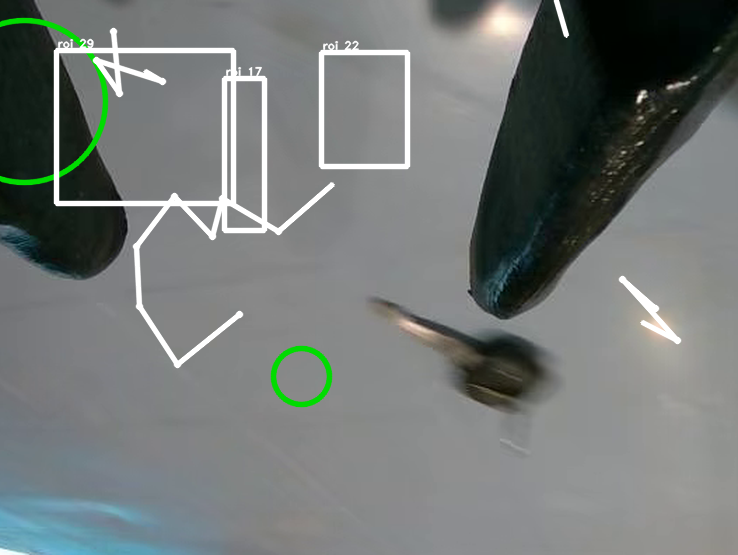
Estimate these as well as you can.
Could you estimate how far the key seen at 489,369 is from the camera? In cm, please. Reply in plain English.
The depth is 24.8 cm.
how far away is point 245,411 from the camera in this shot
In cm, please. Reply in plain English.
I'd estimate 35.2 cm.
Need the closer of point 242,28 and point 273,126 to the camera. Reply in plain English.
Point 242,28 is the nearer one.
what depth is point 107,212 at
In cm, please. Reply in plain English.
9.7 cm or so.
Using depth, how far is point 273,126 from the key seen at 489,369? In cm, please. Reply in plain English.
It comes to 13.8 cm.
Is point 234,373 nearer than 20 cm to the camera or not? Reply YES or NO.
NO
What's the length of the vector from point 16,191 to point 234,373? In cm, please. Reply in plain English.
Roughly 25.7 cm.
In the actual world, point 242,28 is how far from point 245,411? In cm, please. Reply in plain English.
Estimated: 25.0 cm.
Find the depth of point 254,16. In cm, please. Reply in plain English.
15.8 cm, roughly.
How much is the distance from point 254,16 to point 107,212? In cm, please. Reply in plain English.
Close to 8.8 cm.
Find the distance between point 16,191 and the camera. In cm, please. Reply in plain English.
Around 7.1 cm.
